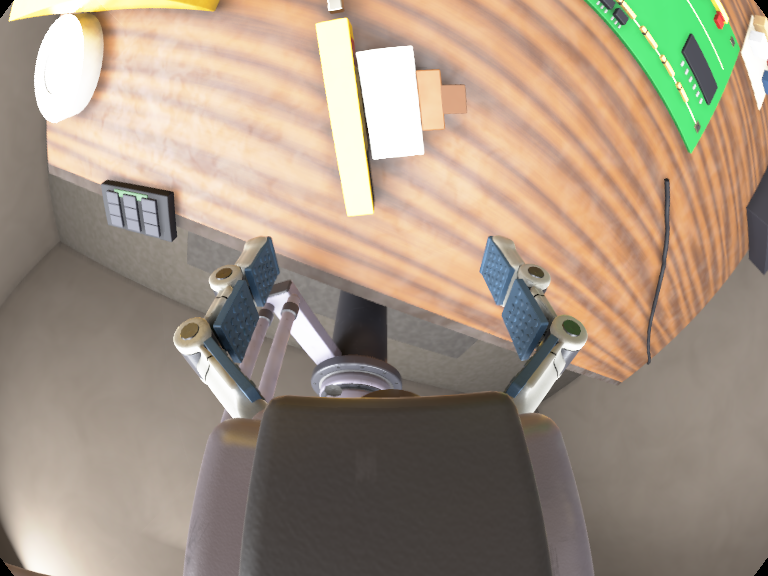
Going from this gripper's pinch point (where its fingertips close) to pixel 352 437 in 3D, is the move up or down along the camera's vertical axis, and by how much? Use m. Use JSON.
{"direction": "down", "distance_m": 0.034}

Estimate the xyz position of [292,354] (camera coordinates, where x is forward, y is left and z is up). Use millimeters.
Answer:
(1815, 621, -451)

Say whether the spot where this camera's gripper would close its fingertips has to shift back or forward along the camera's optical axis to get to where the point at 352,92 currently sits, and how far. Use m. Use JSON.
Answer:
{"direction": "forward", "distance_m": 0.109}

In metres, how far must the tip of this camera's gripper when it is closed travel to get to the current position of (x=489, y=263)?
0.06

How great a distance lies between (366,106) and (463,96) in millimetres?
106

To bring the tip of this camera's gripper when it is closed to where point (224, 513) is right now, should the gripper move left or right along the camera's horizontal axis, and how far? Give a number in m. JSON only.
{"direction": "left", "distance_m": 0.025}

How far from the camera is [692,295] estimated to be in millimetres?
501

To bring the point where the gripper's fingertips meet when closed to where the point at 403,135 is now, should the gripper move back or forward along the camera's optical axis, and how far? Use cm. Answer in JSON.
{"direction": "forward", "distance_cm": 14.7}

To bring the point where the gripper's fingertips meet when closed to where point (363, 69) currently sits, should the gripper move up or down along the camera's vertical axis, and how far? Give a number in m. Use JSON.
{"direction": "up", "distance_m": 0.212}

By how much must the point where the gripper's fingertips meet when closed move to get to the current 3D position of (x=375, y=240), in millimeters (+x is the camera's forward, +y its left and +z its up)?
(283, 11, 54)

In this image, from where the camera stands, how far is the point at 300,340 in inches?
17.25

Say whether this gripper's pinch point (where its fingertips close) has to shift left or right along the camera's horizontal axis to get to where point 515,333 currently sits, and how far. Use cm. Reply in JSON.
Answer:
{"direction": "right", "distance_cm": 5.6}

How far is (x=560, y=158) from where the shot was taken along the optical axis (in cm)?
32.3

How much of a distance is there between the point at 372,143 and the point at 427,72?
10.3 cm

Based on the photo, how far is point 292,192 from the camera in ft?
1.21

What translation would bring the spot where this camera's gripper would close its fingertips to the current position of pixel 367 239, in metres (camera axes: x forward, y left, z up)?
(0.282, 0.023, 0.055)

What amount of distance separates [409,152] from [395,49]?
12.2cm

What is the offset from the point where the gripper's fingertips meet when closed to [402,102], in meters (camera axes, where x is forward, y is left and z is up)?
(0.122, -0.022, 0.183)

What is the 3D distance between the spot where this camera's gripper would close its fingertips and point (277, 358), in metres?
0.22

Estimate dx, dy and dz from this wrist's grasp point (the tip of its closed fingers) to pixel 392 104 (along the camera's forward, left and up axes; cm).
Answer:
(12.3, -1.1, 18.1)
